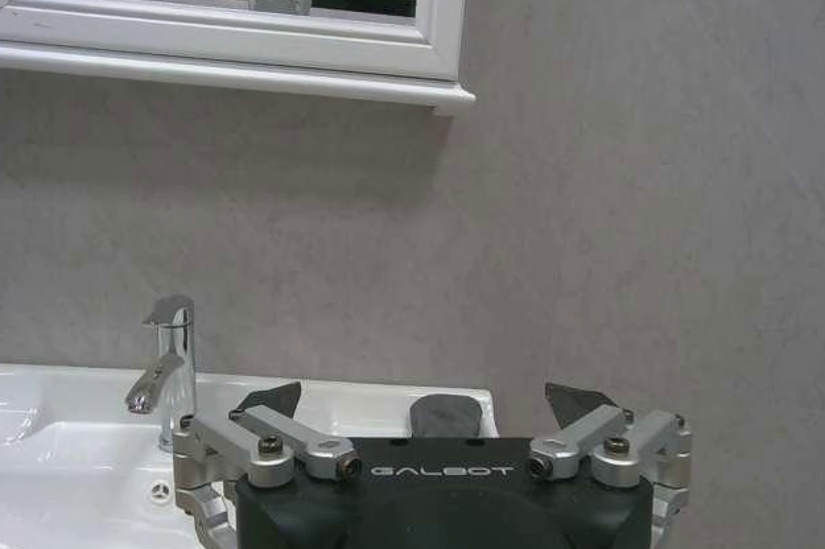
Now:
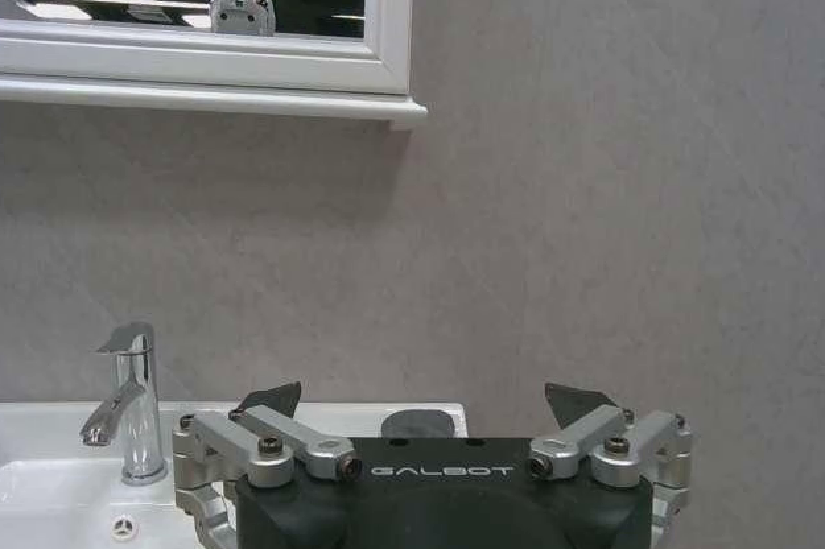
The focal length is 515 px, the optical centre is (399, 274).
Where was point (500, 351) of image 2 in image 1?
[531, 341]
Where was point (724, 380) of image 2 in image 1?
[755, 382]
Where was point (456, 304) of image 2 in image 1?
[489, 292]
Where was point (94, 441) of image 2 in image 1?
[138, 409]
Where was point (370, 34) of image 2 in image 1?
[421, 19]
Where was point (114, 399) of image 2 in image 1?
[155, 369]
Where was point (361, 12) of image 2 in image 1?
out of view
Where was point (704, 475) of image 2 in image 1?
[727, 475]
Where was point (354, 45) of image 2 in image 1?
[403, 28]
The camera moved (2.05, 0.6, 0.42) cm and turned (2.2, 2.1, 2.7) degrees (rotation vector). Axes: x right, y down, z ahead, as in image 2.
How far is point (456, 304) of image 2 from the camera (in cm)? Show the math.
Same point in image 1: (489, 292)
Lens distortion: small
Corrected for the turn = (489, 292) rotated by (-2.2, -2.1, -2.7) degrees = (471, 308)
Disparity in x = 471 − 456 = 15 px
Pixels from centre = 471 − 399 = 72 px
Depth = (focal length × move right − pixels from centre × move ahead) / disparity = (515 × 2.05 − 72 × 0.42) / 15 = (1055.75 − 30.24) / 15 = 1025.51 / 15 = 68.4 cm
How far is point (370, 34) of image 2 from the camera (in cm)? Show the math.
Same point in image 1: (421, 19)
Lens distortion: small
Corrected for the turn = (421, 19) rotated by (-2.2, -2.1, -2.7) degrees = (391, 43)
Disparity in x = 391 − 370 = 21 px
Pixels from centre = 391 − 399 = -8 px
Depth = (focal length × move right − pixels from centre × move ahead) / disparity = (515 × 2.05 − (-8) × 0.42) / 21 = (1055.75 − (-3.36)) / 21 = 1059.11 / 21 = 50.4 cm
